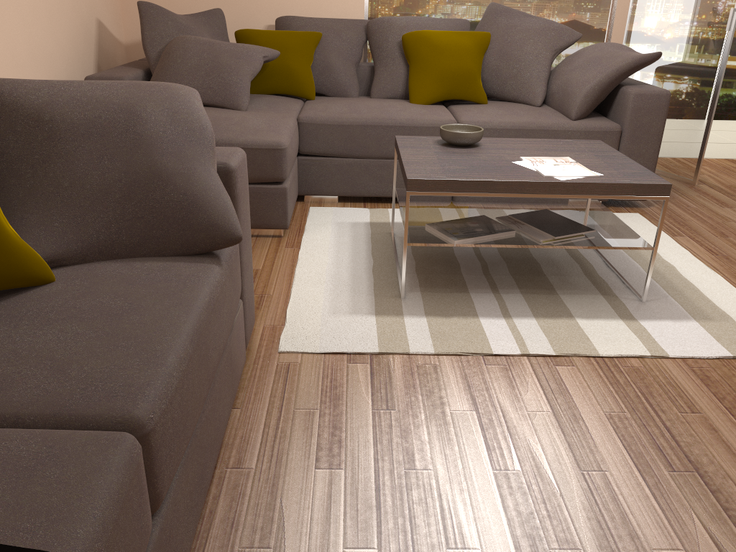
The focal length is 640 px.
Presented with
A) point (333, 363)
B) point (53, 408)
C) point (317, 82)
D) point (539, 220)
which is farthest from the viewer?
point (317, 82)

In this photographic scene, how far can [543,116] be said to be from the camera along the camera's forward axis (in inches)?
159

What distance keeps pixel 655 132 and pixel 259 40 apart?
2.70 metres

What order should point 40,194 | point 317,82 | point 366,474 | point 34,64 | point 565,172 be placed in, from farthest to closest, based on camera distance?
point 317,82 > point 34,64 > point 565,172 > point 366,474 > point 40,194

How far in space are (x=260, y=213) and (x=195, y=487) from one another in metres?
2.12

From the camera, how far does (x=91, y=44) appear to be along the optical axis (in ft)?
14.5

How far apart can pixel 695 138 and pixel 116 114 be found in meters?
4.30

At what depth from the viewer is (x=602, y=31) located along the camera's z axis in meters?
5.13

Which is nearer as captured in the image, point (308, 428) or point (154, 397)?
point (154, 397)

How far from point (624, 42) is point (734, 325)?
3.24m

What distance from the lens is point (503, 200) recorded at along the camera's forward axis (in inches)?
133

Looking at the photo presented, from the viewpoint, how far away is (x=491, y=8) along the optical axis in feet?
15.2

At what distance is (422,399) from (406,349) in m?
0.32

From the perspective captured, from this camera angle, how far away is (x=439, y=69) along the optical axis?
4293 mm

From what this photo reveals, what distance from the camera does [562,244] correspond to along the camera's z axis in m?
2.80

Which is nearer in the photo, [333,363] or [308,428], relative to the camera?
[308,428]

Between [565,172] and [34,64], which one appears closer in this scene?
[565,172]

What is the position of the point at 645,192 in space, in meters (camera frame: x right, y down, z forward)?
(1.16, -0.35, 2.67)

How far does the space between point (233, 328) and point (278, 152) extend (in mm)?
1551

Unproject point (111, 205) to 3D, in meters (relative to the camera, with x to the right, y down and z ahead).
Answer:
(-0.70, -0.19, 1.72)

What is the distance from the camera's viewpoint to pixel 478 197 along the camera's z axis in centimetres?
341

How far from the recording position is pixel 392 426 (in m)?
2.03

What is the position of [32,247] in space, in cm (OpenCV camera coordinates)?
(-84, -7, 161)
